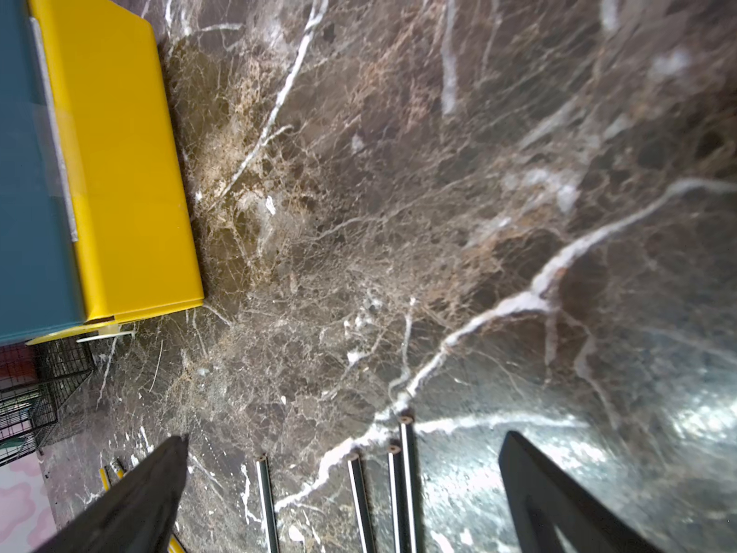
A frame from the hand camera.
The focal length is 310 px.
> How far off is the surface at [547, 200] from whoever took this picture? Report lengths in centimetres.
12.5 centimetres from the camera.
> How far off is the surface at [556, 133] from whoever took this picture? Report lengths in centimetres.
12.1 centimetres from the camera.
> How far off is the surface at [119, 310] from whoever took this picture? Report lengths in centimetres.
17.1 centimetres from the camera.
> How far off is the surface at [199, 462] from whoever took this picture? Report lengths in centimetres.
26.1 centimetres from the camera.
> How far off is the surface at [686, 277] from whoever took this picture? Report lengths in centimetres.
11.0 centimetres from the camera.
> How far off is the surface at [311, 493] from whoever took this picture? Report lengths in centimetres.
19.9 centimetres from the camera.
